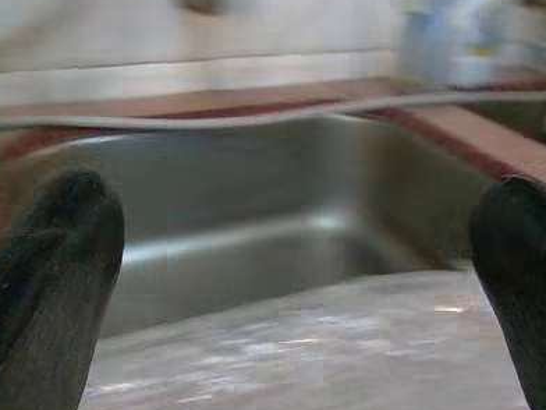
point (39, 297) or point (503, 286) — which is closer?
point (39, 297)

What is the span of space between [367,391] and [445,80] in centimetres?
48.8

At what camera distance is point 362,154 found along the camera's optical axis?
2.039 ft

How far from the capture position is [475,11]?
2.117ft

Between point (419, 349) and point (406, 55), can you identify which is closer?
point (419, 349)

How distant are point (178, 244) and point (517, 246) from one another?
1.751 ft

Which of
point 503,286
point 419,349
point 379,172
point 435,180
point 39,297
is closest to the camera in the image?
point 39,297

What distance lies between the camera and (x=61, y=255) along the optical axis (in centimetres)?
7.3

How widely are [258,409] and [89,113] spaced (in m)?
0.426

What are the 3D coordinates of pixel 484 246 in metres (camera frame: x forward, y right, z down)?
(0.102, 0.038, 0.007)

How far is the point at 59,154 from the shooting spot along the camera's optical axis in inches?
20.10

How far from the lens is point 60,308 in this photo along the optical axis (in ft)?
0.240

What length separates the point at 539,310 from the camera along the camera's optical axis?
83 mm

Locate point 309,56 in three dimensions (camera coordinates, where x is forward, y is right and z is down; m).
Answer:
(0.677, 0.044, -0.180)

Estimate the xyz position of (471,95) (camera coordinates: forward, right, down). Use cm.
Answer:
(64.9, 22.9, -12.7)

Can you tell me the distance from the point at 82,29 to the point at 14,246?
54.4cm

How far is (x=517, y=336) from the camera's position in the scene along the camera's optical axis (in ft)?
0.295

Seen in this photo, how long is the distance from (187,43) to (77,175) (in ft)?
1.786

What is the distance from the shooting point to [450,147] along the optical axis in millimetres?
535

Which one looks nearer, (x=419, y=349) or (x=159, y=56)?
(x=419, y=349)

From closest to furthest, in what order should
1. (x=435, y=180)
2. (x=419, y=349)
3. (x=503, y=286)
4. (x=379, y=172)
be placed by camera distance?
(x=503, y=286) → (x=419, y=349) → (x=435, y=180) → (x=379, y=172)

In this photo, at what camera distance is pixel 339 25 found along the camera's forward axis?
67.4 cm

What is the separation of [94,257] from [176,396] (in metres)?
0.149
